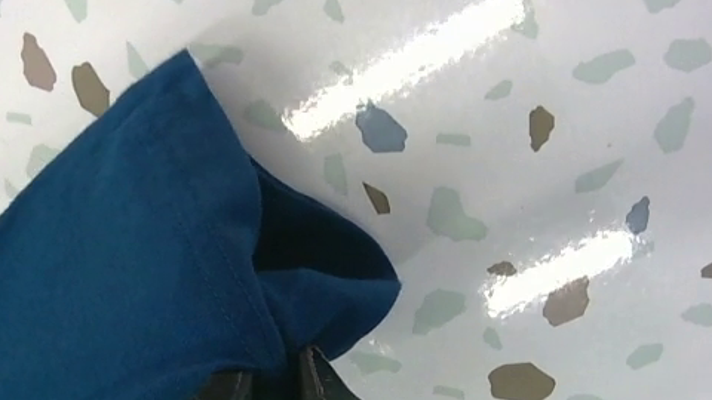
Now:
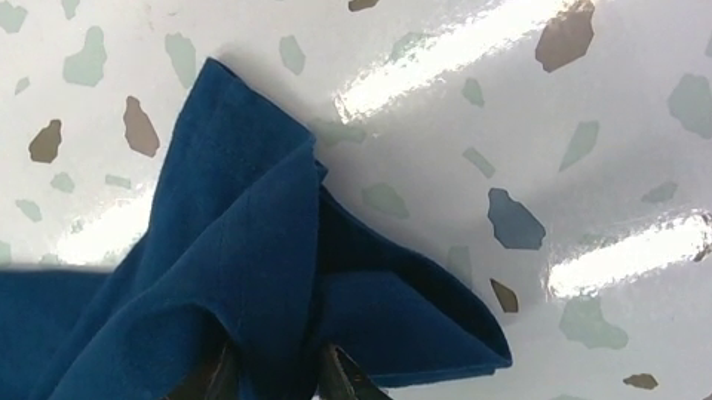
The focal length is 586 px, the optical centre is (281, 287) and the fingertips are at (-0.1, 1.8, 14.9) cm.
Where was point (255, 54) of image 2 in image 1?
out of view
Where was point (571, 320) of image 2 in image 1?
[437, 215]
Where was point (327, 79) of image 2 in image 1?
[205, 5]
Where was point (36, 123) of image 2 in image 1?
out of view
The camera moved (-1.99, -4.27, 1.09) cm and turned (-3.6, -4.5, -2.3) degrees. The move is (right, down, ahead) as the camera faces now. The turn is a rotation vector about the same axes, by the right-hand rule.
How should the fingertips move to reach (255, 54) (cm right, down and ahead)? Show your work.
Match in image 1: out of view, so can't triangulate
Depth ≈ 18.0 cm
Right of the camera = (x - centre x) × depth / focal length = (255 - 281) × 18.0 / 586 = -0.8 cm
Down from the camera = (y - centre y) × depth / focal length = (54 - 287) × 18.0 / 586 = -7.2 cm
Offset = (right, down, depth) - fingertips = (-0.8, -7.2, 18.0) - (-0.1, 1.8, 14.9) = (-0.7, -9.0, 3.1) cm
Is that point where the fingertips would close? no
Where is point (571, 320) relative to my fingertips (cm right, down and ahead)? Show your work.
Match in image 1: (437, 215)
Lens distortion: small
Without the rotation = (437, 215) rotated by (3.6, 4.5, 2.3) degrees = (493, 183)
Parallax in y = 183 - 320 = -137 px
Pixels from centre = 183 - 287 = -104 px
Depth = (focal length × move down - pixels from centre × move ahead) / parallax = (586 × (-4.27) - (-104) × 1.09) / (-137) = (-2502.22 - (-113.36)) / (-137) = -2388.86 / (-137) = 17.4 cm
Right of the camera = (x - centre x) × depth / focal length = (571 - 281) × 17.4 / 586 = 8.6 cm
Down from the camera = (y - centre y) × depth / focal length = (320 - 287) × 17.4 / 586 = 1.0 cm
Offset = (right, down, depth) - fingertips = (8.6, 1.0, 17.4) - (-0.1, 1.8, 14.9) = (8.7, -0.8, 2.5) cm
Is that point where the fingertips would close? no
